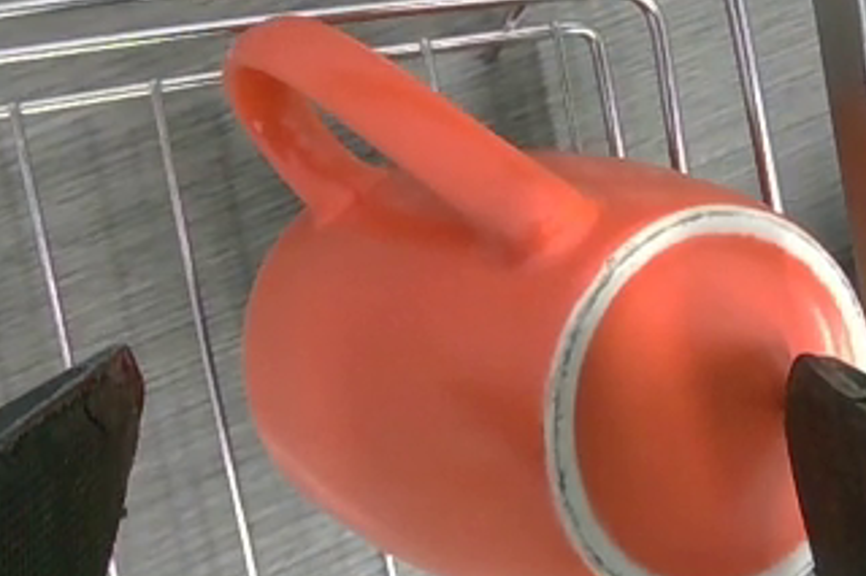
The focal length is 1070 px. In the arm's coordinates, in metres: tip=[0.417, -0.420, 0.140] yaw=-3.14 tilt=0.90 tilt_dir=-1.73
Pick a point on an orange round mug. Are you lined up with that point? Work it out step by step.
Orange round mug: pixel (515, 358)
Going straight down, the gripper lands at: (474, 379)
Offset right in the image ≈ 0.003 m
Offset up in the image ≈ 0.004 m
Image right, in the arm's axes = (cos(yaw), sin(yaw)) = (cos(-3.14), sin(-3.14)) = (-1.000, -0.002)
Image up, in the arm's axes = (-sin(yaw), cos(yaw)) = (0.002, -1.000)
Move = offset right × image right + offset up × image up = 0.003 × (-1.000, -0.002) + 0.004 × (0.002, -1.000) = (-0.003, -0.004) m
New position = tip + move = (0.417, -0.420) + (-0.003, -0.004) = (0.414, -0.424) m
Distance to move = √((-0.003)² + (-0.004)²) = 0.005 m
Lined up (within 0.02 m)? 0.005 < 0.02, so yes
